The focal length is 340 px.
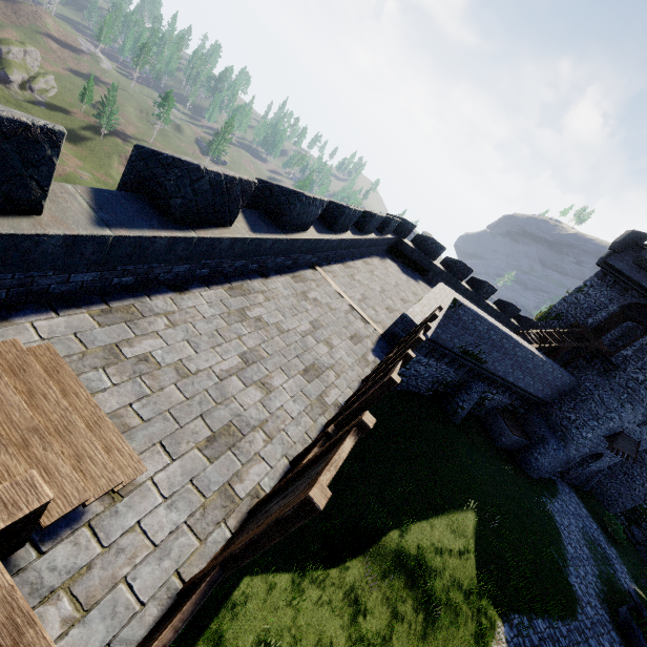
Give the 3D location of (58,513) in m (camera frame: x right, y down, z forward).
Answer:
(-1.97, 1.41, 2.53)

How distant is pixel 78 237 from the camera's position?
3.74 metres

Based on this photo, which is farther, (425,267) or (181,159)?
(425,267)

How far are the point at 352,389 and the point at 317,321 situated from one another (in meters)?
1.93

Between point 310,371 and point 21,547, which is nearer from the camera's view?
point 21,547

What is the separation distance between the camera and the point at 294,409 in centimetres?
550

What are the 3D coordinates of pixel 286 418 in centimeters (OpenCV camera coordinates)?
(-58, 148, 527)

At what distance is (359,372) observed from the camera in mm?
7639

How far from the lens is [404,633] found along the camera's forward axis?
1129cm

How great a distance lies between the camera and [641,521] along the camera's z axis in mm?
29738

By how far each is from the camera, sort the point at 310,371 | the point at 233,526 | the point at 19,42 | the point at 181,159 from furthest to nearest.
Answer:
the point at 19,42
the point at 310,371
the point at 181,159
the point at 233,526

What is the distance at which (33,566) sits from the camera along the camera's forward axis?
257 centimetres

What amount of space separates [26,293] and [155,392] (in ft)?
5.84

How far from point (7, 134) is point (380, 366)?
618 centimetres

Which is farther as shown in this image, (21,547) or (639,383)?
(639,383)

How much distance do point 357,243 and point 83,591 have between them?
37.6 feet

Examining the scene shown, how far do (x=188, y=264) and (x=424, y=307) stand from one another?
8.00m

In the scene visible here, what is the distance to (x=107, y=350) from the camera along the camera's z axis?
420 centimetres

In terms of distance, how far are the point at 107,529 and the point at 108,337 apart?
2247 mm

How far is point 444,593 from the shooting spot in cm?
1239

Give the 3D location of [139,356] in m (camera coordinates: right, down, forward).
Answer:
(-2.40, 0.43, 4.41)

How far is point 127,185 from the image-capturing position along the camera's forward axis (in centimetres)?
524

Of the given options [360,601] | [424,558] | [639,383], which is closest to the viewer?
[360,601]
